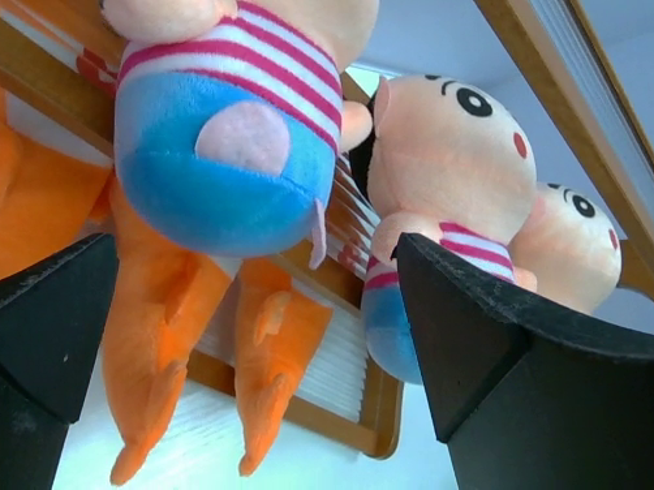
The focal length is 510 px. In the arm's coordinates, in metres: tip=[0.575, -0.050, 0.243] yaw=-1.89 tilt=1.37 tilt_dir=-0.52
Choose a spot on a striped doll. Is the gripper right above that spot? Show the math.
Striped doll: at (444, 167)
Going straight down, the gripper lands at: (233, 247)
Gap right in the picture ≈ 0.120 m
Gap up in the picture ≈ 0.061 m
Picture right, in the arm's axes = (cos(yaw), sin(yaw)) = (cos(-1.89), sin(-1.89)) = (-0.314, -0.949)
Picture up, in the arm's axes = (-sin(yaw), cos(yaw)) = (0.949, -0.314)
Move = gap right × picture right + gap up × picture up = 0.120 × (-0.314, -0.949) + 0.061 × (0.949, -0.314) = (0.020, -0.133) m
New position = tip + move = (0.575, -0.050) + (0.020, -0.133) = (0.595, -0.183) m
Distance to move = √(0.020² + (-0.133)²) = 0.134 m
Lined up (within 0.02 m)? 0.134 ≥ 0.02, so no
